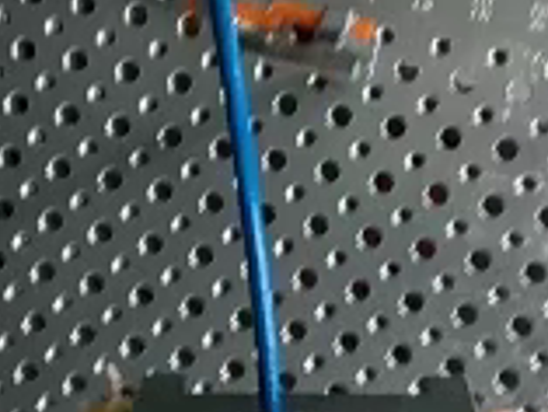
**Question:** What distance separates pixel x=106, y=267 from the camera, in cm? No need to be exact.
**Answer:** 40

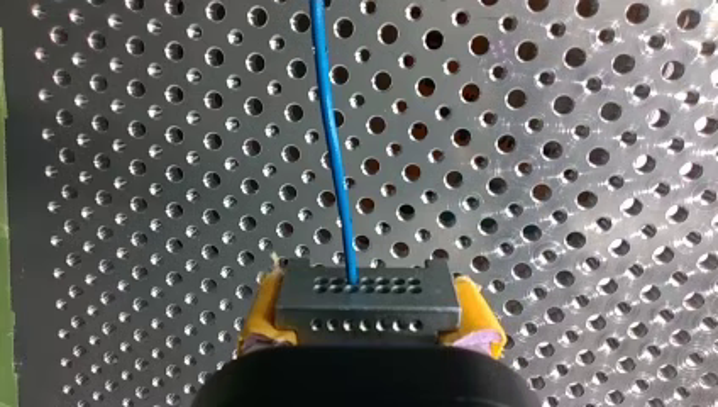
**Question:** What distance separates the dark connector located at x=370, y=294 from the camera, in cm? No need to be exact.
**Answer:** 11

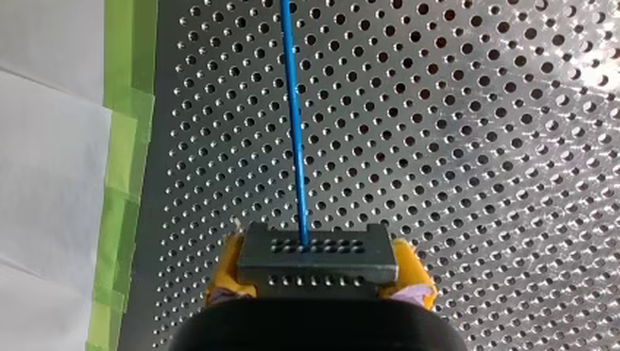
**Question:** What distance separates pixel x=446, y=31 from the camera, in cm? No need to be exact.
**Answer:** 33

